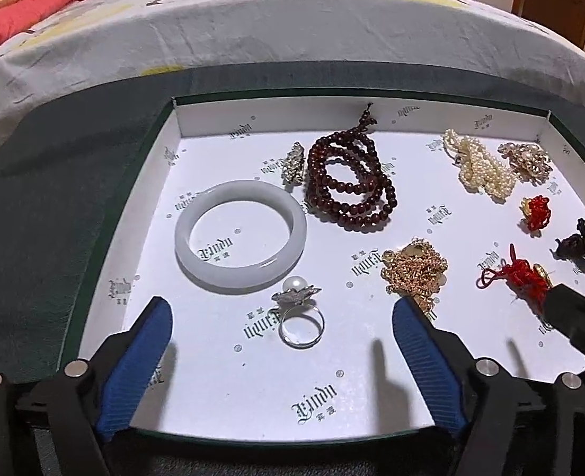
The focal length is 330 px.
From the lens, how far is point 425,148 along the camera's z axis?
221mm

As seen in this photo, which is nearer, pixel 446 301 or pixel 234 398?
pixel 234 398

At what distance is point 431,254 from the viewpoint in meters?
0.15

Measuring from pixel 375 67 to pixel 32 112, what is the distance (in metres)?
0.50

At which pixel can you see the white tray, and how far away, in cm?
[198, 122], 22.4 cm

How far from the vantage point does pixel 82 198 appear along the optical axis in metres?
0.20

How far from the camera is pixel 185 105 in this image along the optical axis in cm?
21.4

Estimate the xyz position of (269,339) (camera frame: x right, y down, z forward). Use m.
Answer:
(-0.010, 0.044, 0.136)

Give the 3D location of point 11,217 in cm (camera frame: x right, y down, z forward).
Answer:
(-21.8, -1.1, 18.4)

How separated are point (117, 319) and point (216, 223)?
2.95 inches

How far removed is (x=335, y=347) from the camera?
133 millimetres

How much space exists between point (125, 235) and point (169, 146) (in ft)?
0.28

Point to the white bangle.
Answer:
(241, 235)

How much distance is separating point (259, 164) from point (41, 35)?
65.7 centimetres

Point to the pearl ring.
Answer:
[300, 316]

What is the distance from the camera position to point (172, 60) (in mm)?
371

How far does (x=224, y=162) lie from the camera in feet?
0.69

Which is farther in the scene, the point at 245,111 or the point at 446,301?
the point at 245,111

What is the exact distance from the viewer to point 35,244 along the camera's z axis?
0.552 ft

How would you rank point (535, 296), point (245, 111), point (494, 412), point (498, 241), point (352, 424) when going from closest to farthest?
1. point (494, 412)
2. point (352, 424)
3. point (535, 296)
4. point (498, 241)
5. point (245, 111)
